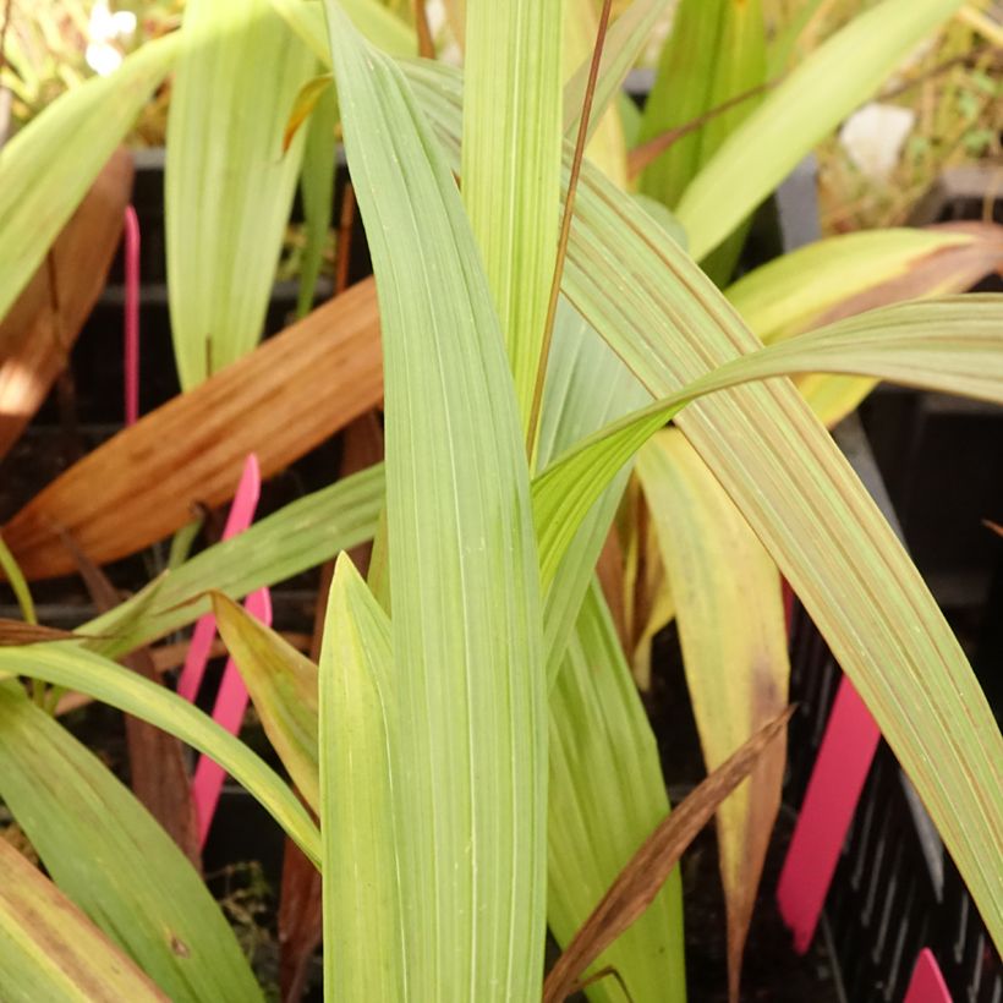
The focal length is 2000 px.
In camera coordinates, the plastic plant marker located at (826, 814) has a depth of fifty-eight centimetres.
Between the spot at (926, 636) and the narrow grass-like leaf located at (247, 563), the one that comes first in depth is the spot at (926, 636).
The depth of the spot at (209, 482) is sixty-six centimetres.
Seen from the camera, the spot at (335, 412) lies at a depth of sixty-five centimetres.
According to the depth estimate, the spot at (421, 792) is forty-two centimetres from the camera.
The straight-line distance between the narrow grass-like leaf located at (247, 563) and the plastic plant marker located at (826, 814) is eighteen centimetres.
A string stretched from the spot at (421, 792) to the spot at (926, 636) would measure eleven centimetres.
